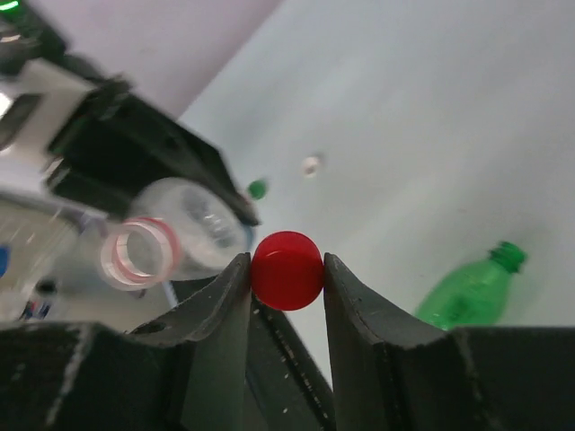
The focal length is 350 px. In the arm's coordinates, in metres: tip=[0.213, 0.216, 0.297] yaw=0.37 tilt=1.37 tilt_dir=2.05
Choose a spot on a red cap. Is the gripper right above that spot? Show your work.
Red cap: at (287, 269)
Where the gripper would land: (288, 257)
Gap right in the picture ≈ 0.004 m
Gap up in the picture ≈ -0.008 m
Picture right, in the arm's axes = (cos(yaw), sin(yaw)) = (cos(0.37), sin(0.37)) = (0.932, 0.362)
Picture up, in the arm's axes = (-sin(yaw), cos(yaw)) = (-0.362, 0.932)
Move = gap right · picture right + gap up · picture up = 0.004 · (0.932, 0.362) + (-0.008) · (-0.362, 0.932) = (0.007, -0.006) m
New position = tip + move = (0.213, 0.216) + (0.007, -0.006) = (0.220, 0.210) m
Distance to move = √(0.007² + (-0.006)²) = 0.009 m
Lined up (within 0.02 m)? 0.009 < 0.02, so yes
